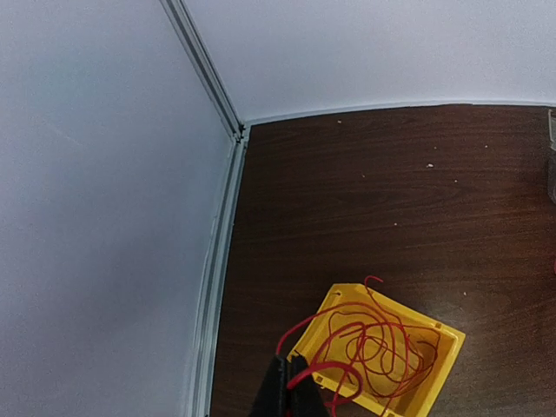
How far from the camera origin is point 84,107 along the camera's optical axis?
0.880 ft

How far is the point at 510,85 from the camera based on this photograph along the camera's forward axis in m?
0.495

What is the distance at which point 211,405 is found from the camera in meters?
0.355

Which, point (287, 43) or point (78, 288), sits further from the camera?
point (287, 43)

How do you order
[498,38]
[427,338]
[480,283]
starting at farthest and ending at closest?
[498,38] > [480,283] > [427,338]

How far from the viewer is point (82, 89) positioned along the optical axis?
0.863 ft

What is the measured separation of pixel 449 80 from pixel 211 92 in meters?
0.526

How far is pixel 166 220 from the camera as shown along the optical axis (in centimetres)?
42.1

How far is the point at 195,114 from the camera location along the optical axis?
1.735ft

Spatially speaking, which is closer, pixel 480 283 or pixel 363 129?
pixel 480 283

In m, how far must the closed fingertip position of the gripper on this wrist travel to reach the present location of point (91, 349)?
0.281

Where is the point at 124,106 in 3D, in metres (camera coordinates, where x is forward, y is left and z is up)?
(0.337, 0.218, 0.151)

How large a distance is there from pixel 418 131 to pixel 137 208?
0.516 meters

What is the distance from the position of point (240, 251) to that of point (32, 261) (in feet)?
1.064

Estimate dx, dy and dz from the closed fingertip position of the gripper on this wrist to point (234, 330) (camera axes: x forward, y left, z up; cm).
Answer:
(31.7, 7.6, -11.5)

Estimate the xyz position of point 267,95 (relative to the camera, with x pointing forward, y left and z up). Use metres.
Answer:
(0.617, 0.041, 0.274)

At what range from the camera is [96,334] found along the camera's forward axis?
263 mm

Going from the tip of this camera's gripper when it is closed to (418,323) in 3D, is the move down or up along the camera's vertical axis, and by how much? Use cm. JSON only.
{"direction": "down", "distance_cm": 6.4}

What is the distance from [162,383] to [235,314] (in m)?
0.156

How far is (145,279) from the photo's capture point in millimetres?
361

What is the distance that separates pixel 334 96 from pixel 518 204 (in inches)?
17.21

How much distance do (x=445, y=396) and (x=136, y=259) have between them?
0.442 metres

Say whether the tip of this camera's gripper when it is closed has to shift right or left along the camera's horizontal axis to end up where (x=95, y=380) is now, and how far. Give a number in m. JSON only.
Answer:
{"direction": "left", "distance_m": 0.213}

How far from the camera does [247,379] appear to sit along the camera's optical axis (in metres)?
0.367

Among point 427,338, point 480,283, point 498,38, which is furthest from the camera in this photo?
point 498,38

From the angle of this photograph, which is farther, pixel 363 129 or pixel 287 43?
pixel 363 129

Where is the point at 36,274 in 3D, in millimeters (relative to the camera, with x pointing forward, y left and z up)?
(202, 232, -53)
